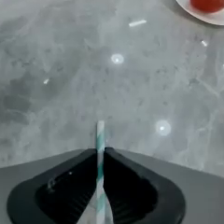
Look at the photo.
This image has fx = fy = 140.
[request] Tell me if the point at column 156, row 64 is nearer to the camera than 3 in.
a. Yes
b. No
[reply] b. No
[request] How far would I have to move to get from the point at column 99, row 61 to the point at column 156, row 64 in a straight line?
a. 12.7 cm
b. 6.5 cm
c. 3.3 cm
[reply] b. 6.5 cm
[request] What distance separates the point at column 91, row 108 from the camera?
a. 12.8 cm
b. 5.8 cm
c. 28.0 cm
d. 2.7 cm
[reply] a. 12.8 cm
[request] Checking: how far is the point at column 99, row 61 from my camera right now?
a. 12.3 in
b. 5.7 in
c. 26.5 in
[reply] b. 5.7 in
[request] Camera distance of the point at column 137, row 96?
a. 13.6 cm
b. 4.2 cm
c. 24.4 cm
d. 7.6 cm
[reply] a. 13.6 cm
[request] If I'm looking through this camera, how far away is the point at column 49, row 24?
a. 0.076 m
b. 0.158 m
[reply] b. 0.158 m
